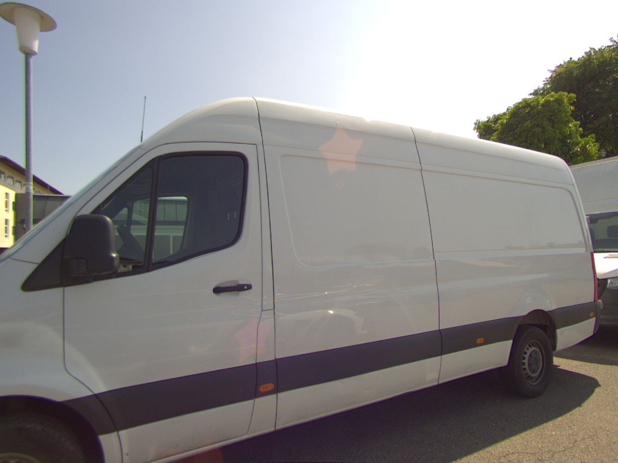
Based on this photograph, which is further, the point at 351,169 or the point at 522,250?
the point at 522,250

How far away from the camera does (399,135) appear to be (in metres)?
3.37

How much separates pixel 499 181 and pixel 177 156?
3218 millimetres

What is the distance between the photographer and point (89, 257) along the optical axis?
1.92m

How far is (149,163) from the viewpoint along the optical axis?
225 cm

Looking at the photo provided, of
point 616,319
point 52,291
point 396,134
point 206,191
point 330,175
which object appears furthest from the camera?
point 616,319

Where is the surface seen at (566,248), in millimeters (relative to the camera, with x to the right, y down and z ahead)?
(3042, 189, 4449)

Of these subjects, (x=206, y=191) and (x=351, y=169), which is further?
(x=351, y=169)

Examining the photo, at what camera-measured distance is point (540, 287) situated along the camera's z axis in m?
3.99

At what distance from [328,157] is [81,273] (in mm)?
1795

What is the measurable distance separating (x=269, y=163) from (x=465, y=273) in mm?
2041

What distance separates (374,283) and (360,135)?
1176 millimetres

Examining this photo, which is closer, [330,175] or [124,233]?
[124,233]

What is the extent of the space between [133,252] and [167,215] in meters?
0.33

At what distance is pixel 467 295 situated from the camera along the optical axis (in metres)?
3.42

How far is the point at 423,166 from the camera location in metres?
3.42

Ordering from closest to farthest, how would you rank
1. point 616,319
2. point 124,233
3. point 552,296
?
point 124,233 → point 552,296 → point 616,319

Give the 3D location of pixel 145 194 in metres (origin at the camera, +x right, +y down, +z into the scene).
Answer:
(-0.93, -0.20, 2.16)

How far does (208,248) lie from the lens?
2.41m

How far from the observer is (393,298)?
2963 millimetres

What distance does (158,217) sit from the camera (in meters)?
2.37

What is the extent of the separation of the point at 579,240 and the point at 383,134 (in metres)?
3.08

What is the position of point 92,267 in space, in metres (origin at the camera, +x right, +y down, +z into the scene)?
(-1.06, 0.17, 1.87)
